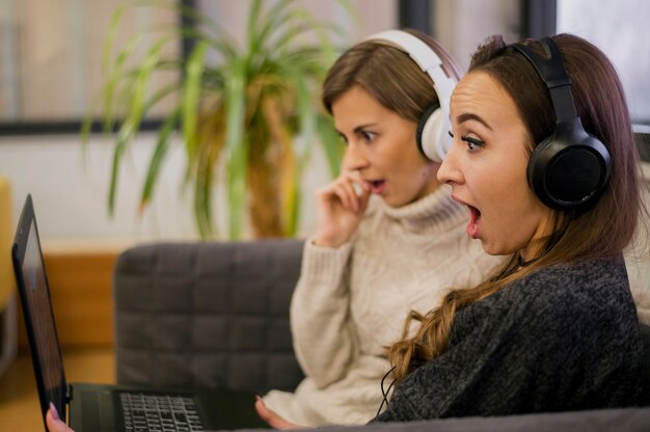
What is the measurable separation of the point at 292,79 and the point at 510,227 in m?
1.57

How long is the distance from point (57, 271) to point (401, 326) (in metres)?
1.79

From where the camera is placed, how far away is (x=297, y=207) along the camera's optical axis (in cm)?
250

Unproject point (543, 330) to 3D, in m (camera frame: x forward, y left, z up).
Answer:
(0.90, -0.21, -0.11)

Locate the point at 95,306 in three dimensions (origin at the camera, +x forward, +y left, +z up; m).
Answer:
(3.02, 0.73, -0.29)

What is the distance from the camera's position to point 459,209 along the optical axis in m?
1.50

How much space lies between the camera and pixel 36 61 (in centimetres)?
428

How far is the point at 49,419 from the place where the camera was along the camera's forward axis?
1065 mm

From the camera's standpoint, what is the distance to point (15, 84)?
14.0 feet

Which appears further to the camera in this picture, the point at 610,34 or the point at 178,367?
the point at 610,34

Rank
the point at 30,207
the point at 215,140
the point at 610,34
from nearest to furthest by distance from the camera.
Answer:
the point at 30,207, the point at 610,34, the point at 215,140

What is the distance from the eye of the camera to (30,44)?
4.26m

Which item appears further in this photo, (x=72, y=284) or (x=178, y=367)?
(x=72, y=284)

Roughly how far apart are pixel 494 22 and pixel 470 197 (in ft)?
7.65

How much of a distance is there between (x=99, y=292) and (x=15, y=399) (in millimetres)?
513

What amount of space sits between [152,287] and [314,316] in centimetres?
37

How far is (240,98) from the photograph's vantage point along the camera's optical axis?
243 centimetres

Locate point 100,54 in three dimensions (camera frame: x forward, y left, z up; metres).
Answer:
(4.28, 1.02, 0.73)

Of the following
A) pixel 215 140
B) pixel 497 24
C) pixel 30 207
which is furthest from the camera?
pixel 497 24

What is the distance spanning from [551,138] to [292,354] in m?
0.95

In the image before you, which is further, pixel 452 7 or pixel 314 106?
pixel 452 7

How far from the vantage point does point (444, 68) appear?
1445 mm

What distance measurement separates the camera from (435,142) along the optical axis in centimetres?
137
